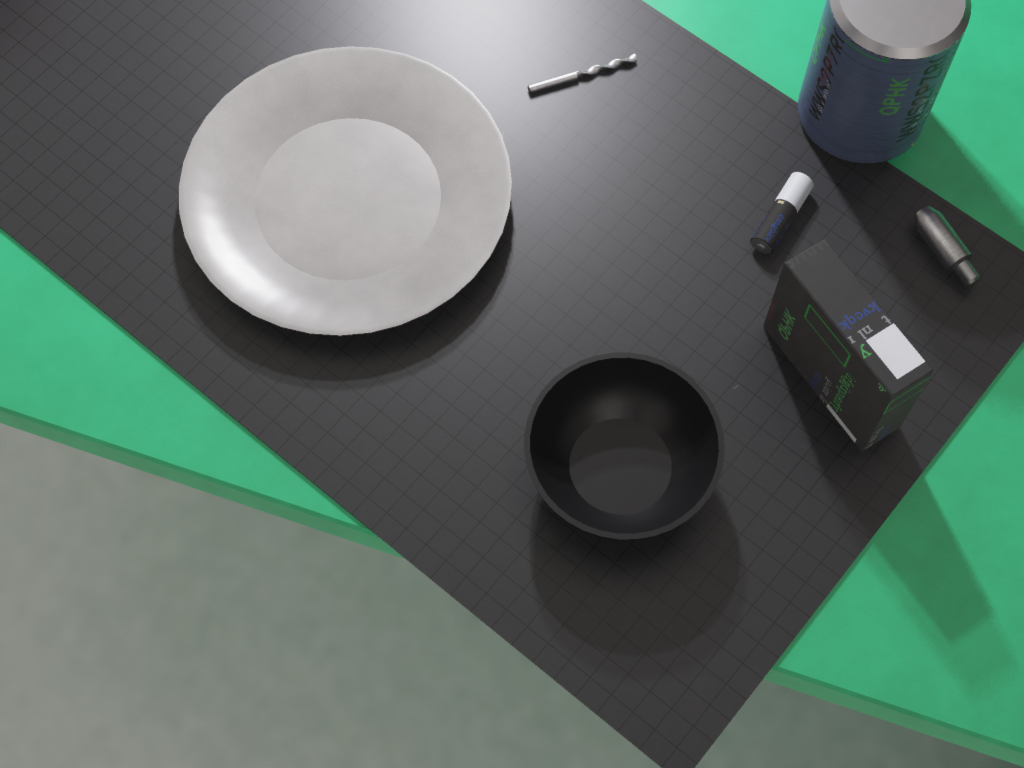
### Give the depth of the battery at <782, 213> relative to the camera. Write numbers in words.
Eight hundred sixty-eight millimetres

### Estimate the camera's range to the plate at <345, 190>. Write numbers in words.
Eight hundred eighty-seven millimetres

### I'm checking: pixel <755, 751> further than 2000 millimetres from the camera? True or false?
False

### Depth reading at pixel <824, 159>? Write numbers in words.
Eight hundred ninety-eight millimetres

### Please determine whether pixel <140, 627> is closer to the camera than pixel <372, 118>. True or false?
False

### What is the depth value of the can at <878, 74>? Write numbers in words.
Eight hundred fourteen millimetres

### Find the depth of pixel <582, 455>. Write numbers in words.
Eight hundred twenty-two millimetres

